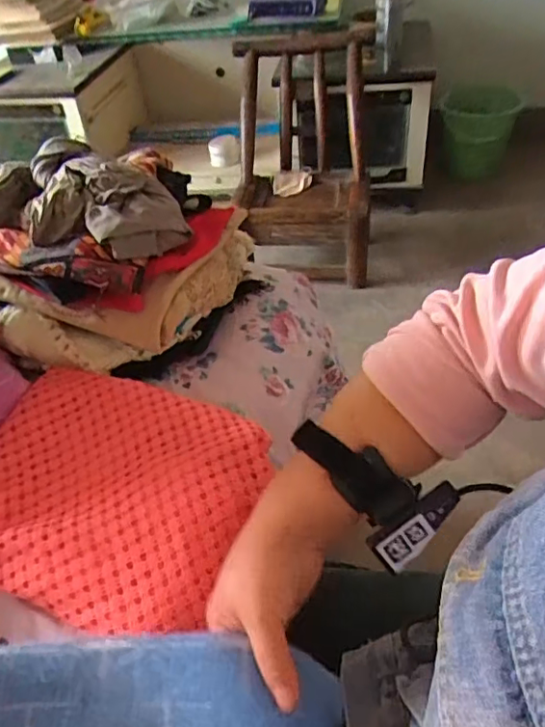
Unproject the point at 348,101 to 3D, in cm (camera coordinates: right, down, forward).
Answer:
(21.4, -73.8, 161.2)

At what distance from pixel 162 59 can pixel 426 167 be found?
121.7 centimetres

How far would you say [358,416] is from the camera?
377mm

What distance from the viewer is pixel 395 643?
43.4 centimetres

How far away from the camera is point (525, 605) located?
0.219m

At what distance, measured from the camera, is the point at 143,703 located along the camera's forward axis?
0.347 metres

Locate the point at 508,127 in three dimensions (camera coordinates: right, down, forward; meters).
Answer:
(0.745, -0.742, 1.798)

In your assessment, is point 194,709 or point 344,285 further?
point 344,285

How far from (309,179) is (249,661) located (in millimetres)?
1347

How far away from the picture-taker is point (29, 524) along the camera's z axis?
0.440m

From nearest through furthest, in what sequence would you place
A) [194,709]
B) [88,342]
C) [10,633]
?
[194,709]
[10,633]
[88,342]

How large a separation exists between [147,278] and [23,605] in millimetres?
279

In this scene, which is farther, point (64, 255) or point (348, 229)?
point (348, 229)

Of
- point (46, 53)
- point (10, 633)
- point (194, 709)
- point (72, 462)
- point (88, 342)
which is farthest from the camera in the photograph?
point (46, 53)

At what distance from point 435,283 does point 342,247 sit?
0.360 metres

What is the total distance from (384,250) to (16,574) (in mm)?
1334

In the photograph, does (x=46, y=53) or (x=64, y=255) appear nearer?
(x=64, y=255)

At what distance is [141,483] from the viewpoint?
0.439 meters

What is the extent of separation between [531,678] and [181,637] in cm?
21.9

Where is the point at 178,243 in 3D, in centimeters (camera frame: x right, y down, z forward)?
(-8.9, -11.4, 54.3)

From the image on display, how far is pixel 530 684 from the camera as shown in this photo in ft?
0.703

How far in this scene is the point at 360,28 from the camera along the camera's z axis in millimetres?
1413

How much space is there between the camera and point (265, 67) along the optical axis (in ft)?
4.676
